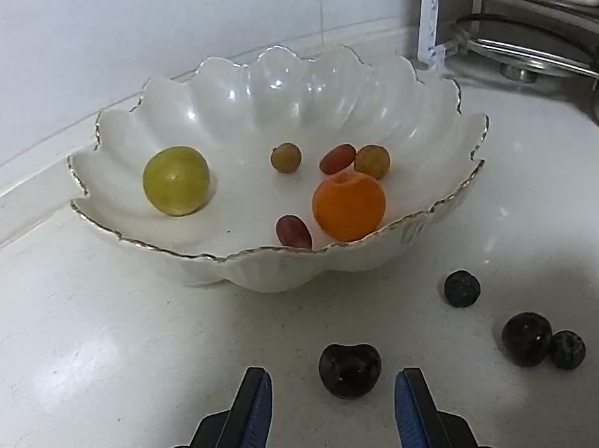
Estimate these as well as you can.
### Looking through the back of a transparency of this image, is the dark plum on the right or left of the blueberry?
Right

### If things can only be pushed rightward in the camera's view, which of the blueberry or the yellow-green round fruit at (175, 182) should be pushed to widen the gap between them?
The blueberry

### To separate the yellow-green round fruit at (175, 182) from the dark plum by inserting the gripper between them, on which side of the dark plum does it enter in the image, left or right?
Left

### In pixel coordinates with the origin at the top-left and y increasing downward, which has the smaller y value: the dark plum or the blueberry?
The blueberry

### Pushing the white scalloped bowl at (173, 109) rightward: does that bring it nearer the image centre?
Yes

### If y coordinates were measured upward from the bottom edge of the photo, which of the dark plum or the blueberry would have the larger y?
The blueberry

